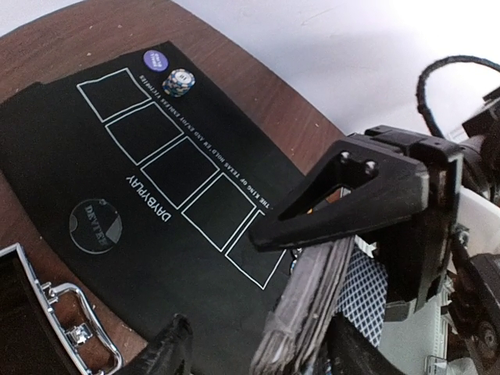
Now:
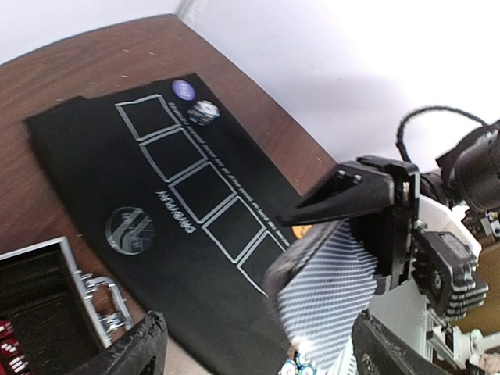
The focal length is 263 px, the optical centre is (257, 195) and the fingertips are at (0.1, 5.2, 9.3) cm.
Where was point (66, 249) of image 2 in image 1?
[23, 257]
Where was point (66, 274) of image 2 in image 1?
[25, 285]
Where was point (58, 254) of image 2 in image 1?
[15, 263]
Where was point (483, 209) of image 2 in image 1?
out of view
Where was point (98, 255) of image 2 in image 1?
[61, 257]
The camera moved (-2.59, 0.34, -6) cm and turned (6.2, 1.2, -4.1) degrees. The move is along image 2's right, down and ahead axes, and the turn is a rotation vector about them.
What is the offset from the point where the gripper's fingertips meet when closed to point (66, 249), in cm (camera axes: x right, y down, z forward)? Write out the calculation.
Match in image 1: (23, 257)
Lens distortion: too large to triangulate
Depth: about 21.9 cm
Right of the camera: about -19.7 cm
Down from the camera: about 5.6 cm
From the fingertips = (right, down, depth) - fingertips = (-19.7, 5.6, 21.9) - (0.1, 5.2, 9.3) = (-19.8, 0.4, 12.6) cm
Is that point where the fingertips would close? no
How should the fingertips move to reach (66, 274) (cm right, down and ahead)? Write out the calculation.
Match in image 1: (25, 285)
Lens distortion: too large to triangulate
Depth: about 21.1 cm
Right of the camera: about -19.5 cm
Down from the camera: about 8.1 cm
From the fingertips = (right, down, depth) - fingertips = (-19.5, 8.1, 21.1) - (0.1, 5.2, 9.3) = (-19.6, 2.9, 11.8) cm
Is that point where the fingertips would close? no
